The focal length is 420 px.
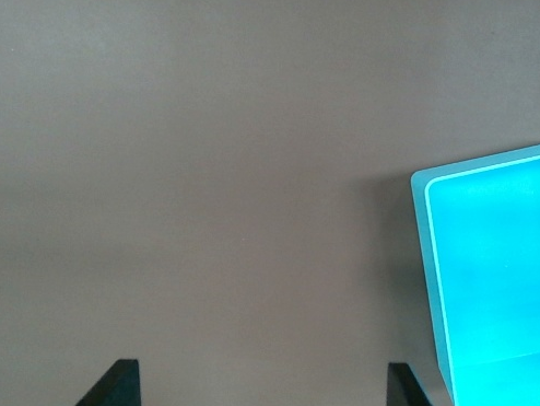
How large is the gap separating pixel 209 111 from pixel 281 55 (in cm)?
11.2

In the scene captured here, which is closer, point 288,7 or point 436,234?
point 288,7

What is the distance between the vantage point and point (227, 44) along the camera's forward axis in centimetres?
51.9

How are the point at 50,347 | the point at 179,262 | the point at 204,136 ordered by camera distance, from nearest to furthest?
1. the point at 204,136
2. the point at 179,262
3. the point at 50,347

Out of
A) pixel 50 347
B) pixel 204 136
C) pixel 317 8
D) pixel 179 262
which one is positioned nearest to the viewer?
pixel 317 8

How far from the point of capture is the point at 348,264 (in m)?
0.57

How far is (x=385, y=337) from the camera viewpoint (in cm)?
59.2

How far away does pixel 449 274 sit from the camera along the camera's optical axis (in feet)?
1.84

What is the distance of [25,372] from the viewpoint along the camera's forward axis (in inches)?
25.45

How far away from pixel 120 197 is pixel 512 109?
51.4 centimetres

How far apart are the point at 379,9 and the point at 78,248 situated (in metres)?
0.50

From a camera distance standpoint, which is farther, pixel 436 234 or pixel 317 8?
pixel 436 234

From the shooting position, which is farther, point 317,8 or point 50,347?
point 50,347

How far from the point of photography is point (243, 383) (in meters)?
0.63

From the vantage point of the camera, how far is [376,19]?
50.0 cm

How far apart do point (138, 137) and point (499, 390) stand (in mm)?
571

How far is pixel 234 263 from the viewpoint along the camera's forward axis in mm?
583

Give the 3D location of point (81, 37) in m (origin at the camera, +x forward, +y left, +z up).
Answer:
(0.531, 0.228, 0.200)

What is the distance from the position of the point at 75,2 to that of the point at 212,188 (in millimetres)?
272

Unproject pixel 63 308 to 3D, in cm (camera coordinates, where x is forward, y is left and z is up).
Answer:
(61.7, 29.5, -15.1)

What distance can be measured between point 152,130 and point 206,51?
0.390 ft

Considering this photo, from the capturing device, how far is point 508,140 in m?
0.52

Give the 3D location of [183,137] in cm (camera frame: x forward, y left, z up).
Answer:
(54.8, 11.0, 8.3)
